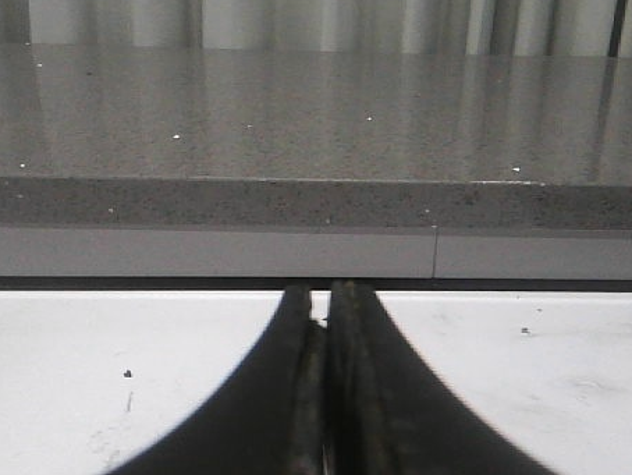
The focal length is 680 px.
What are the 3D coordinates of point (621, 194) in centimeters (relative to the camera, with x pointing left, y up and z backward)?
(-23.6, 3.3, -52.4)

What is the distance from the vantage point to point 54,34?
105.4cm

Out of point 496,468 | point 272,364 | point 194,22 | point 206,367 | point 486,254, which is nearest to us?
point 496,468

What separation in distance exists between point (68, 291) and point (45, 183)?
91 mm

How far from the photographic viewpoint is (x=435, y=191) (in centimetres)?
52.5

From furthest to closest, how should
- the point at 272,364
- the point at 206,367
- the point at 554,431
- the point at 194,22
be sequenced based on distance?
the point at 194,22, the point at 206,367, the point at 554,431, the point at 272,364

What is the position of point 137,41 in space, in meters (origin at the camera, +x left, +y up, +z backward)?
(0.281, 0.308, -1.061)

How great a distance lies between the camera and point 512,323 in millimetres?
518

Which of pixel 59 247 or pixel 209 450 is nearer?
pixel 209 450

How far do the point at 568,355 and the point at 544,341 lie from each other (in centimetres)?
2.1

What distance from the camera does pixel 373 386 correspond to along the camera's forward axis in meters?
0.085

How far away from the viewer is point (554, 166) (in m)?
0.564

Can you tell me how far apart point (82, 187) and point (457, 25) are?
0.776 metres

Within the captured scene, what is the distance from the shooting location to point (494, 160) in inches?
22.54

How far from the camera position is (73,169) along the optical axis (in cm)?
53.5

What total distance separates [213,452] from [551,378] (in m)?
0.426

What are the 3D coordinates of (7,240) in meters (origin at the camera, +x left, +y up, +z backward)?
(0.241, -0.001, -0.547)

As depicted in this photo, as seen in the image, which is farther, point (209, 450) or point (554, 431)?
point (554, 431)

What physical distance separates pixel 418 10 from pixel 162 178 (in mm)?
692

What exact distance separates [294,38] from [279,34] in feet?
0.087

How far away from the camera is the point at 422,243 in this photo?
55.4cm

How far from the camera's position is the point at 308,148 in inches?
23.45

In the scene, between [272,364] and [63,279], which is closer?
[272,364]
